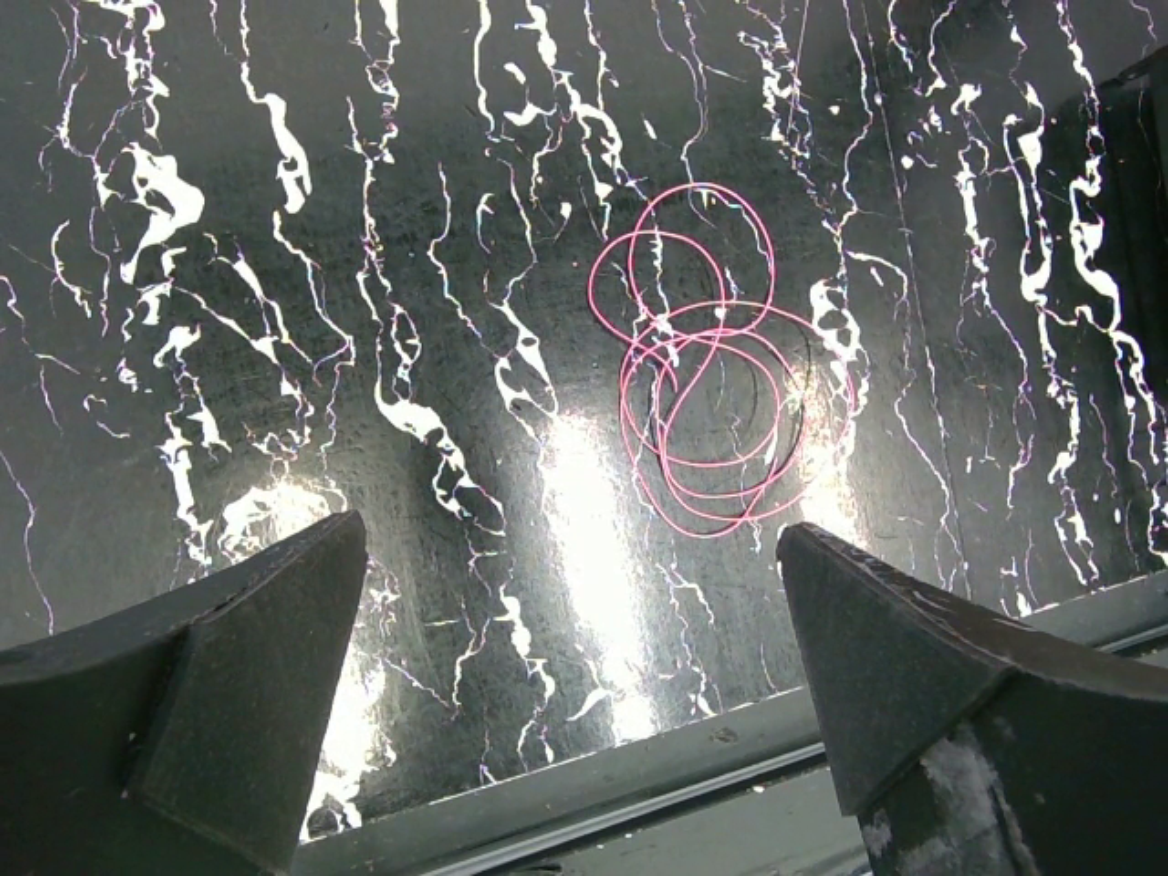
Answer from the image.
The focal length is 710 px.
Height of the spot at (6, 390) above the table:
0.0 centimetres.
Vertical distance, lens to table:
33.2 centimetres.
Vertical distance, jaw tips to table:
18.6 centimetres.
